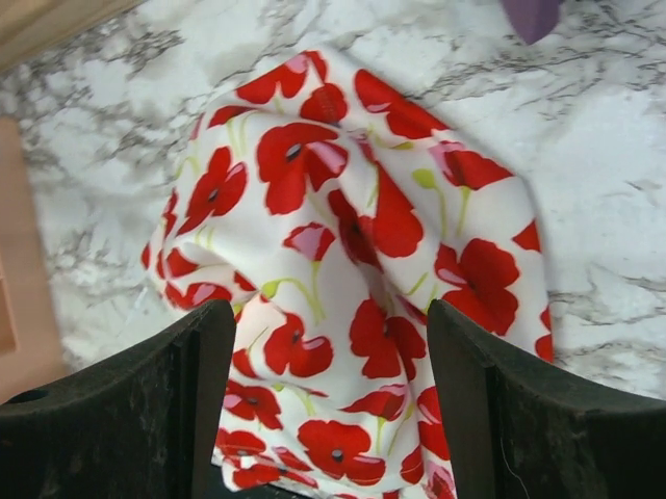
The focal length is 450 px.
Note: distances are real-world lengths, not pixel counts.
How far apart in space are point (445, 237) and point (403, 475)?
17.2cm

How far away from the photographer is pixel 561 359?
0.851 feet

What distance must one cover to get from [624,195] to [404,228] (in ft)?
0.38

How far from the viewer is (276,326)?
0.829 feet

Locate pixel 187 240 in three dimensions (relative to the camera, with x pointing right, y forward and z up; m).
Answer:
(-0.083, 0.262, 0.005)

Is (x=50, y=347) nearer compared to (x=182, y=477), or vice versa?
(x=182, y=477)

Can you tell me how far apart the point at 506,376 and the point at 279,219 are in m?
0.17

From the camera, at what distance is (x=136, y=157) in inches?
15.73

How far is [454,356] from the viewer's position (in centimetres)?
10.8

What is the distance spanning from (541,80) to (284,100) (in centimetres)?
15.7

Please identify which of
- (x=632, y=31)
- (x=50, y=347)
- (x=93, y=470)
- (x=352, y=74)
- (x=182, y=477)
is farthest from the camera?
(x=50, y=347)

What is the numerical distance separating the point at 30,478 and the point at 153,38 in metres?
0.38

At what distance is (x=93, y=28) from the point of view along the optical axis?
39.3 centimetres

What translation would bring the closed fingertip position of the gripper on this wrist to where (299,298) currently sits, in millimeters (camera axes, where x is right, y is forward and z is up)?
(-16, 81, -5)

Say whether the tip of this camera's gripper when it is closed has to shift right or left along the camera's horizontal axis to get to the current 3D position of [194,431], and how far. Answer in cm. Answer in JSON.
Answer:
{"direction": "left", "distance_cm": 3.3}

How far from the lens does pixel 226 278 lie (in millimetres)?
286

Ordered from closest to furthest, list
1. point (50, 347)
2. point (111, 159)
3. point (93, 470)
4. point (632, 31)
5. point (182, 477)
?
point (93, 470)
point (182, 477)
point (632, 31)
point (111, 159)
point (50, 347)

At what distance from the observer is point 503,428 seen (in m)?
0.07

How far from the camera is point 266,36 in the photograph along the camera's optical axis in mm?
312

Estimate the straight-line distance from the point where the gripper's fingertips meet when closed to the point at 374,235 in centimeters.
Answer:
9.9

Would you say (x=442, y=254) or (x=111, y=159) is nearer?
(x=442, y=254)

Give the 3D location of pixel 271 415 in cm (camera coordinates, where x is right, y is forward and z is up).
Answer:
(-4.5, 33.2, -12.2)

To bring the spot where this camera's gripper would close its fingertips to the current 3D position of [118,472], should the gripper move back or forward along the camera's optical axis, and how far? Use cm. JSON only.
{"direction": "back", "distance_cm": 7.5}

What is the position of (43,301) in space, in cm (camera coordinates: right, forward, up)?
(-32.4, 50.9, -5.9)

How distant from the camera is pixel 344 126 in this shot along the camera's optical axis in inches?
11.04

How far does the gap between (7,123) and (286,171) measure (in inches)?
15.85

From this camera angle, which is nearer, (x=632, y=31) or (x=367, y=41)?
(x=632, y=31)
